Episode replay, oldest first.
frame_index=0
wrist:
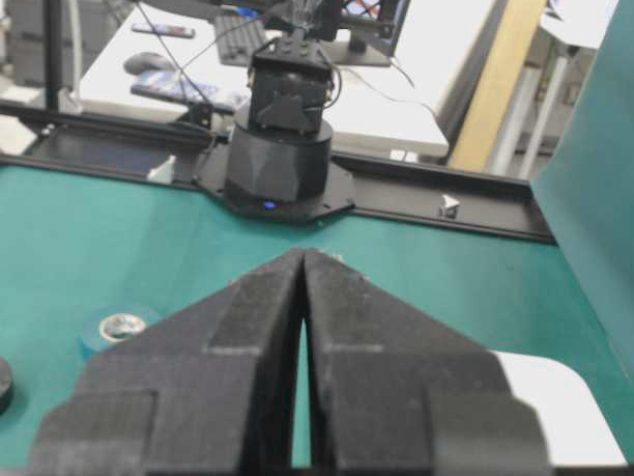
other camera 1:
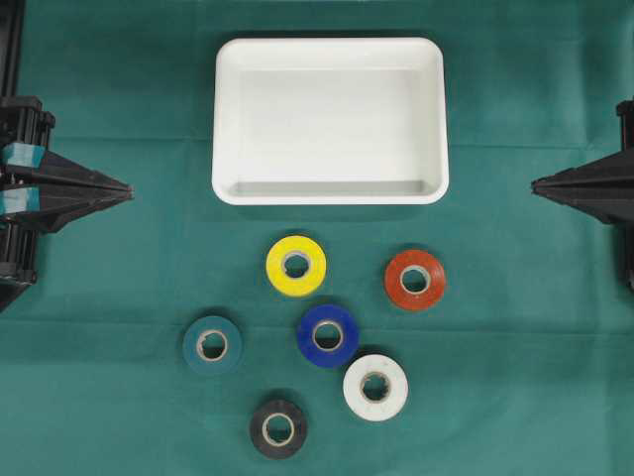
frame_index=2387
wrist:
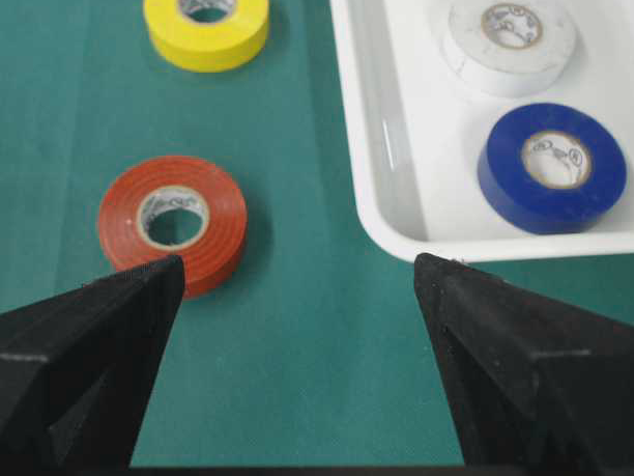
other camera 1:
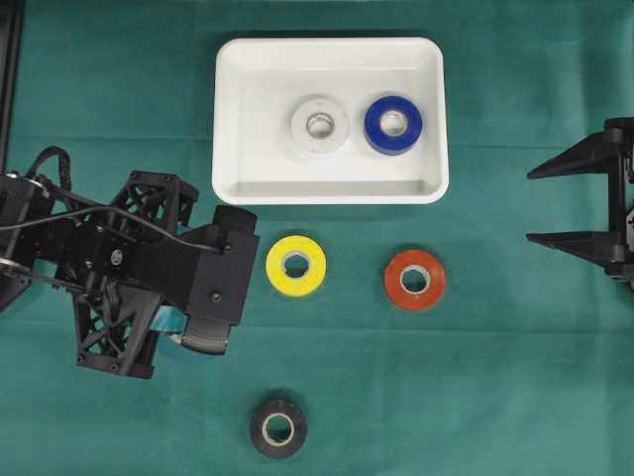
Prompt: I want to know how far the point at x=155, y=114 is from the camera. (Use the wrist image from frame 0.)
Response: Estimated at 1.147 meters.

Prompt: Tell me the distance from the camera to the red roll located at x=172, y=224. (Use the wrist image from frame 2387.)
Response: Approximately 0.348 meters.

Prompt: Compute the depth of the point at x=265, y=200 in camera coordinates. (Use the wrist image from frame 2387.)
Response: It's about 0.358 meters away.

